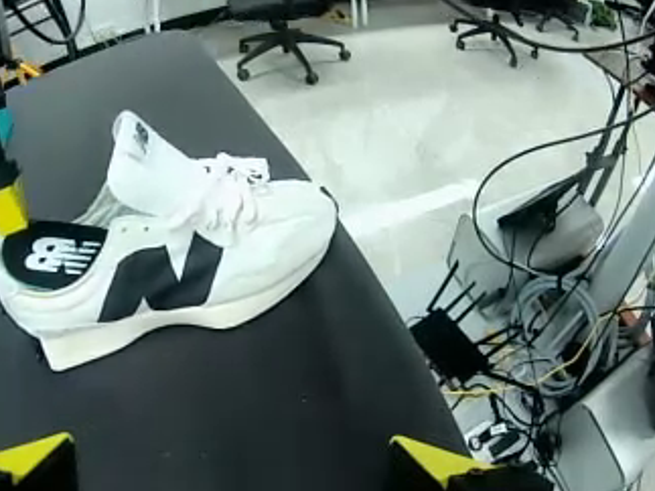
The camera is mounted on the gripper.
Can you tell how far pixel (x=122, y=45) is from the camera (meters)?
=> About 0.82 m
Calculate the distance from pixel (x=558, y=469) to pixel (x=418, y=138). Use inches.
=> About 57 in
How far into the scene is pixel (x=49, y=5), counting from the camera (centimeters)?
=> About 204 cm
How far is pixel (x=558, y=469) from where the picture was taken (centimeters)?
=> About 80 cm
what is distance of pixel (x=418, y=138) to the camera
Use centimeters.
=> About 186 cm
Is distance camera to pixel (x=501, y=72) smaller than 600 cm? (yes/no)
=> Yes
